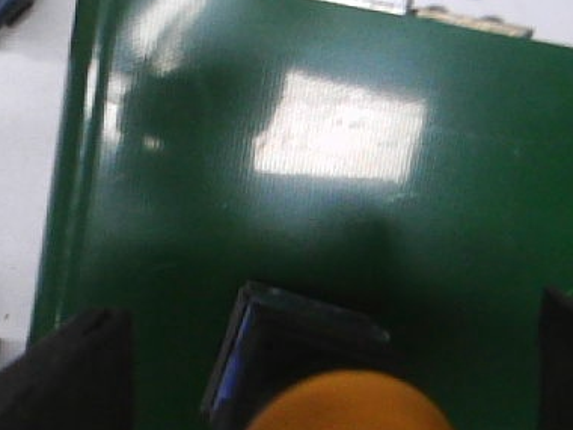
Please compare pixel (534,5) and pixel (419,195) and say which is nearer to the camera. Answer: pixel (419,195)
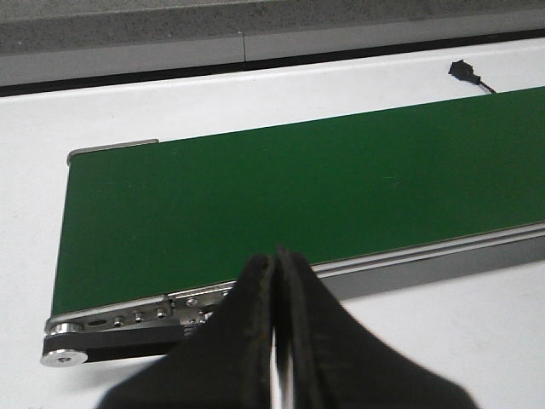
Please compare pixel (243,214) and pixel (43,175) and say which is nearer to the camera. Answer: pixel (243,214)
